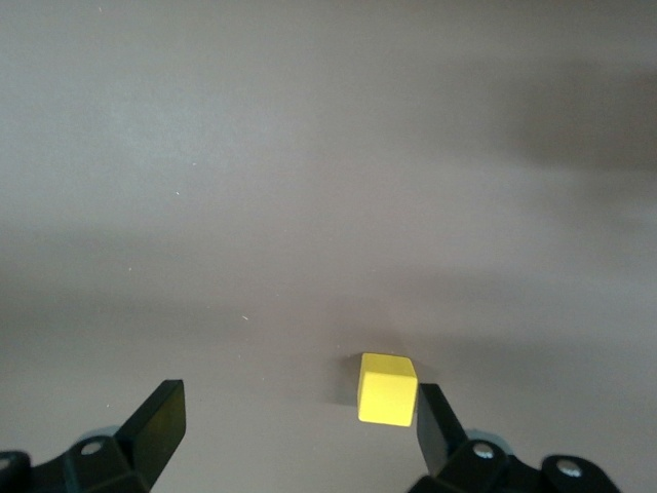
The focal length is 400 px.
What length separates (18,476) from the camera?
0.097 metres

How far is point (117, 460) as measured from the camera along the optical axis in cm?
10.3

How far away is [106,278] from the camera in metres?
0.418

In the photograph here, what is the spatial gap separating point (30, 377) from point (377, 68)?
0.497 metres

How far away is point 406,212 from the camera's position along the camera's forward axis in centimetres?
39.0

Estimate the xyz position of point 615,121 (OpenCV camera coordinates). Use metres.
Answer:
(0.265, -0.118, 0.367)

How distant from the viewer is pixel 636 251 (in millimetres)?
383

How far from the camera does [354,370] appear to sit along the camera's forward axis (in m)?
0.417

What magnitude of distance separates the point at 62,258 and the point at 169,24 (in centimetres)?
26.4

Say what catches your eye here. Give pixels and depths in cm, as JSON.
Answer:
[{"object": "block", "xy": [387, 388], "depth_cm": 36.3}]

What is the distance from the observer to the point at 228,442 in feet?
1.432

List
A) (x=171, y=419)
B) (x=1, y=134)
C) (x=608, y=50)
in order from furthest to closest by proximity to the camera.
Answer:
(x=1, y=134) > (x=608, y=50) > (x=171, y=419)

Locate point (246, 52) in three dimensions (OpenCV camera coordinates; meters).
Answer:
(-0.080, -0.187, 0.378)

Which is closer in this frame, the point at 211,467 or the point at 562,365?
the point at 562,365

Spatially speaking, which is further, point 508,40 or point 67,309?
point 67,309

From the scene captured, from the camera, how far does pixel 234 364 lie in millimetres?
423

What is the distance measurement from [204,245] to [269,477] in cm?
26.7

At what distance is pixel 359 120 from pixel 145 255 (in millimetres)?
258
